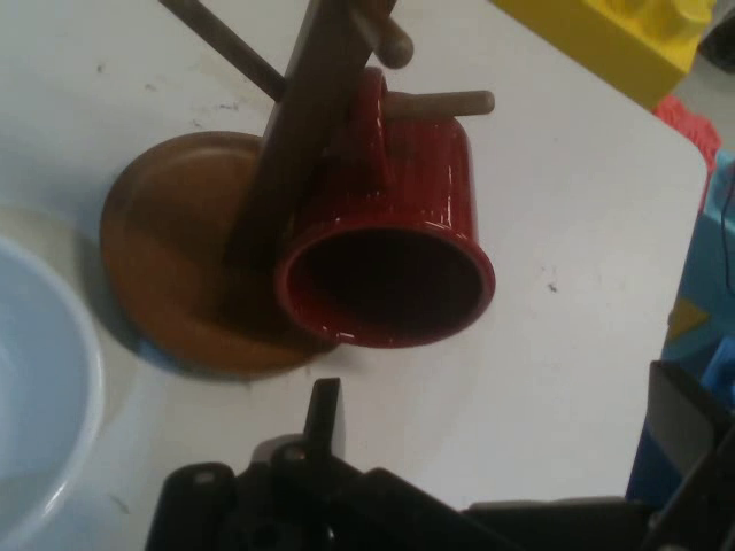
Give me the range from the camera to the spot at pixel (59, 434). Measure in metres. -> approximately 0.278 metres
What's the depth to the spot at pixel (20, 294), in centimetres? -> approximately 29.1 centimetres
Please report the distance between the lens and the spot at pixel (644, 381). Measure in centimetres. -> approximately 45.4 centimetres
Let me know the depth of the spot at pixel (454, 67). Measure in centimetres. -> approximately 53.2 centimetres
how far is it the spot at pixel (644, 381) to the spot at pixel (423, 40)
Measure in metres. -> approximately 0.295 metres
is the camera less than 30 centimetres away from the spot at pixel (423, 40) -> no
